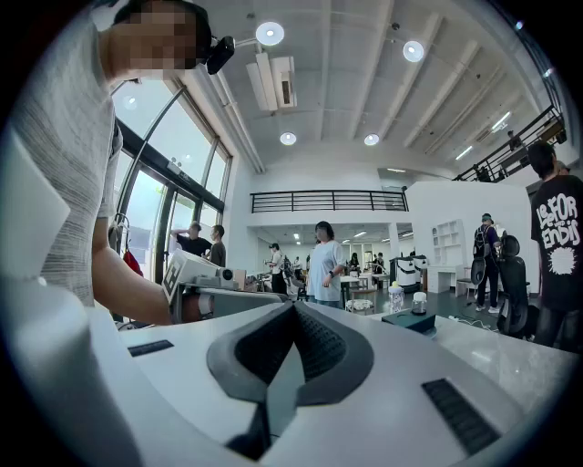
how far is point (330,181) from point (371,280) in real life
In m, please. No need to be exact.
Around 3.9 meters.

What is the true 3D distance from the point at (407,319) to point (398,202)? In m, please. No need to be exact.
Around 5.5 meters.

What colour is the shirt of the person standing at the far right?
Black with white lettering

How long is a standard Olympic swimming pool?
An Olympic swimming pool is 50 metres long.

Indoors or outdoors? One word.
Indoors

Estimate how far point (216,160) lies from point (339,179) in the physical scene. In m, please. No need to be exact.
Around 4.2 meters.

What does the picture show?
A fisheye view past a dark gripper shows a bright, high-ceilinged workspace with several people, tables, chairs and a railed upper level.

distance camera the point at (407,319)
In m, please. No need to be exact.
Around 0.5 meters.

